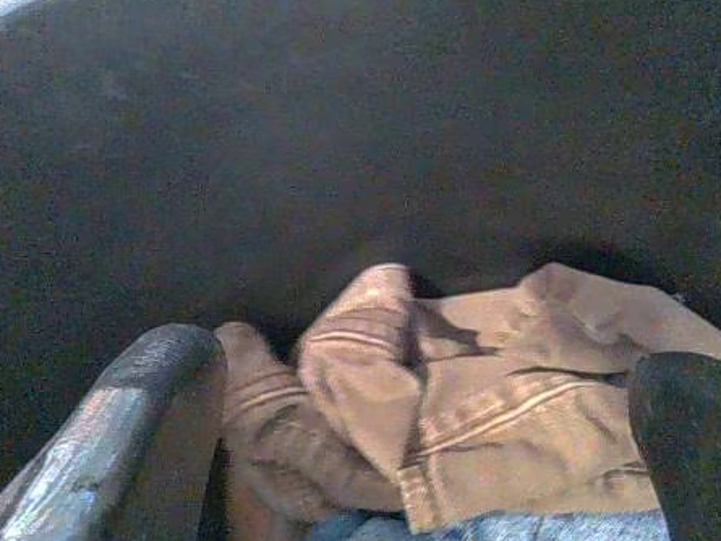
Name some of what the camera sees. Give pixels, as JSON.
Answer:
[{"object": "crumpled tan garment", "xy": [494, 392]}]

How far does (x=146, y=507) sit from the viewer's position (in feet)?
0.22

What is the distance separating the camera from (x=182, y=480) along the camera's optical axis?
3.05 inches

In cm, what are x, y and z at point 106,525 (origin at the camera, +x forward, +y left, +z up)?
(6.0, 2.3, -2.3)

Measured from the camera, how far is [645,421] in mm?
97

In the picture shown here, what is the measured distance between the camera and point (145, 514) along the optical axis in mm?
66

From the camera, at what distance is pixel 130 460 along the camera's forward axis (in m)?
0.07

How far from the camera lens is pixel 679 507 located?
0.09m

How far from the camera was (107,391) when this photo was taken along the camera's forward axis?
0.250 feet

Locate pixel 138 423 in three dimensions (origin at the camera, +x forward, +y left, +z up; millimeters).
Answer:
(70, 24, -16)

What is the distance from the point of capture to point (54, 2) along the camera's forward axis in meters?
0.19
